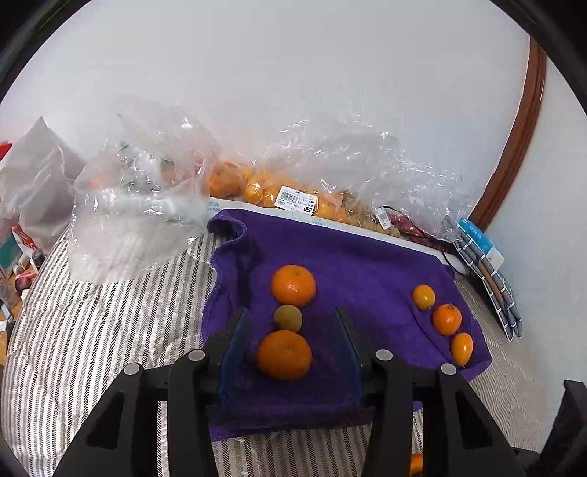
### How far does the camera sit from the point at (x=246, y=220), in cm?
about 24.4 centimeters

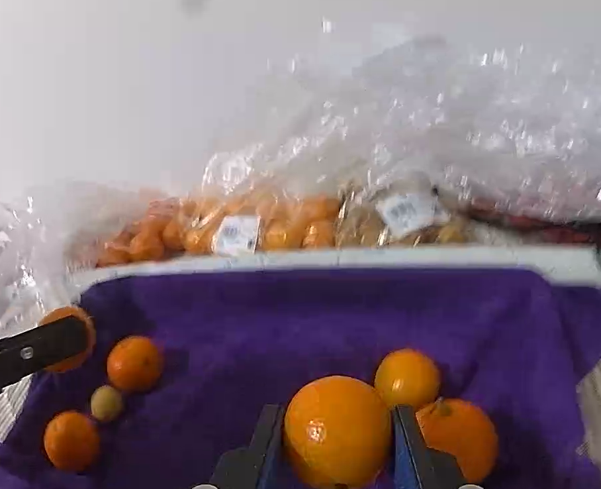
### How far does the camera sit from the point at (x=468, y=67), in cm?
about 31.8 centimeters

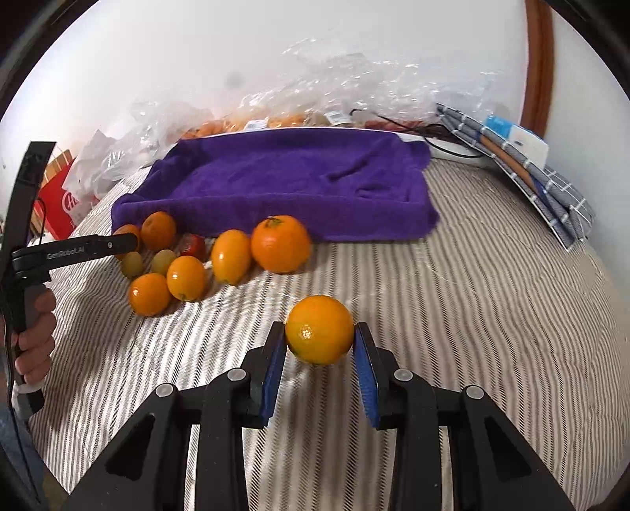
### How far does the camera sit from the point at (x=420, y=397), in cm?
about 6.4 centimeters

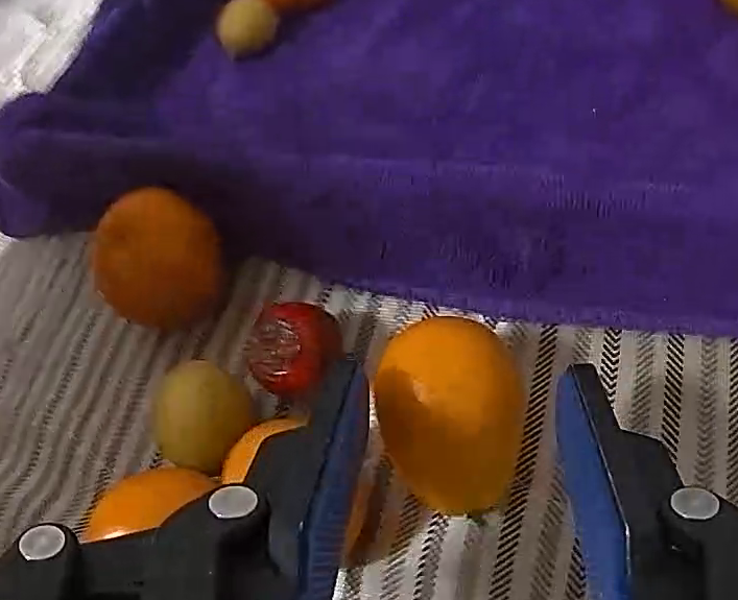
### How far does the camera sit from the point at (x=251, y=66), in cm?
about 24.1 centimeters

